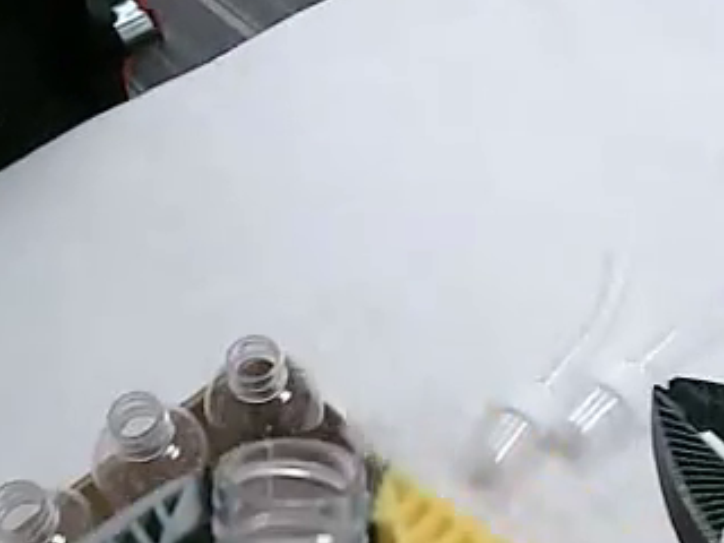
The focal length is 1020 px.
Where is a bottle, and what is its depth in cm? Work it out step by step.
Location: (152, 444)
Edge pixels: (93, 467), (191, 416)
Size in the image = sqrt((191 - 93)^2 + (467 - 416)^2) = 110 px
Actual size: about 3.9 cm
Depth = focal length * actual size / size in the image = 1020 * 3.9 / 110 = 36.2 cm
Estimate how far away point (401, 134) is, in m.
0.57
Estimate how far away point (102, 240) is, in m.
0.53
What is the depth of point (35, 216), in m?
0.55
